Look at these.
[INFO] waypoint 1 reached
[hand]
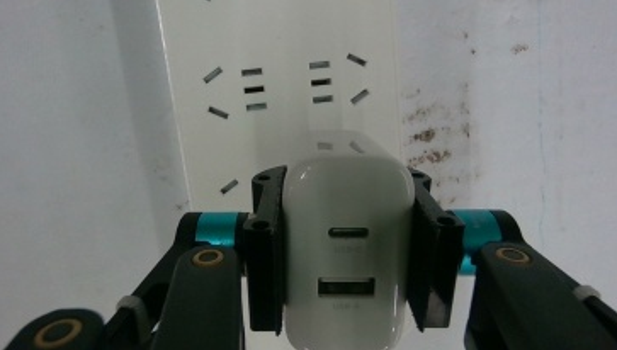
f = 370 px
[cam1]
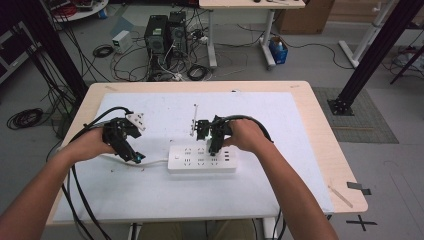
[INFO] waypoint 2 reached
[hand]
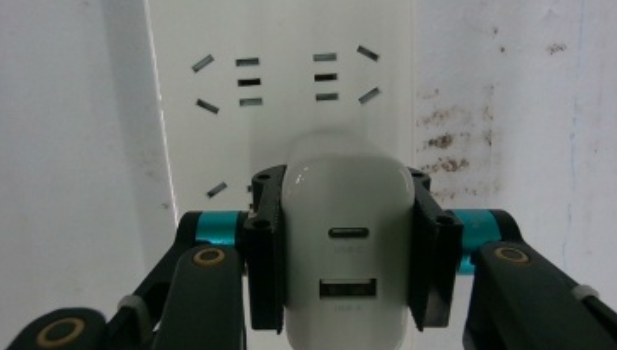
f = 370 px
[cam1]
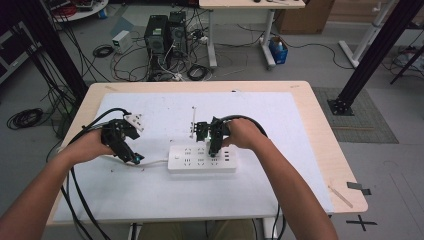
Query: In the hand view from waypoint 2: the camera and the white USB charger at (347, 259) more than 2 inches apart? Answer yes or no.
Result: yes
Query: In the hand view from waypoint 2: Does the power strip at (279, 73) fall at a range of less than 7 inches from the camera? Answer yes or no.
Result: yes
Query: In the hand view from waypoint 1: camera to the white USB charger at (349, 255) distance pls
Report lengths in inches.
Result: 3.4
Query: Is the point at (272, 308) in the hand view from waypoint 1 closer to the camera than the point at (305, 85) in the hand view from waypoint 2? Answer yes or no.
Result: yes
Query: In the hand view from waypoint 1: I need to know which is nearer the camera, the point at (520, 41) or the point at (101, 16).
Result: point at (101, 16)
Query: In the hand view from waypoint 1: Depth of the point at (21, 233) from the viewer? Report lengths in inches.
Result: 6.4
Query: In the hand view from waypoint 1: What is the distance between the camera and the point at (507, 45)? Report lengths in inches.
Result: 6.9
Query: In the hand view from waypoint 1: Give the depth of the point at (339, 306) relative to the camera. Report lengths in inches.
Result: 3.5
